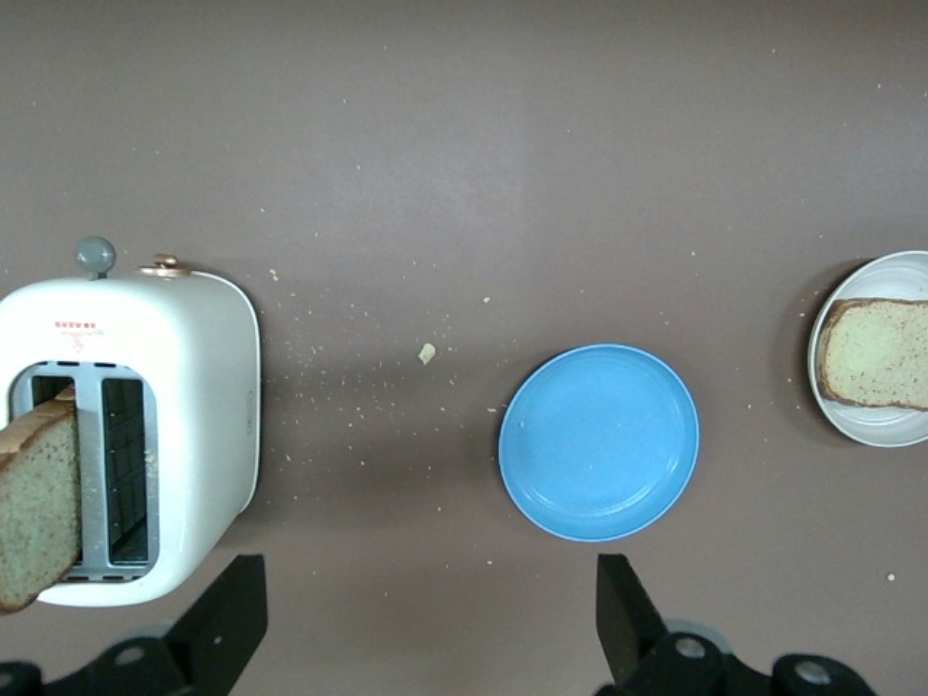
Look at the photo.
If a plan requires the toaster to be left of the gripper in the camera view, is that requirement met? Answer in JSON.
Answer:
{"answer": "yes"}
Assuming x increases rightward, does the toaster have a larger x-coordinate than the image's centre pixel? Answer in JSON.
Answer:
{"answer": "no"}
